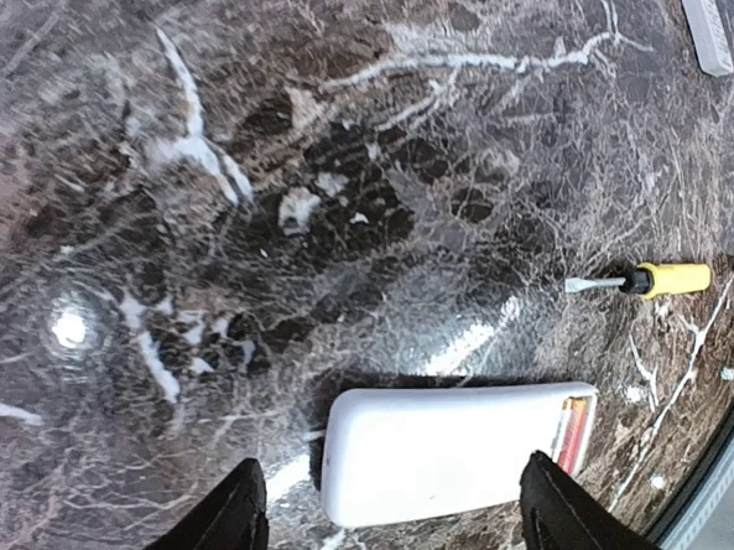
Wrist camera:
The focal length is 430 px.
Q: If the remote at (x=452, y=452) were slid straight toward the batteries at (x=571, y=432), would it move right or left across the image?
A: Right.
Q: After spinning the image a full circle, would the batteries at (x=571, y=432) lie left or right of centre?
A: Right.
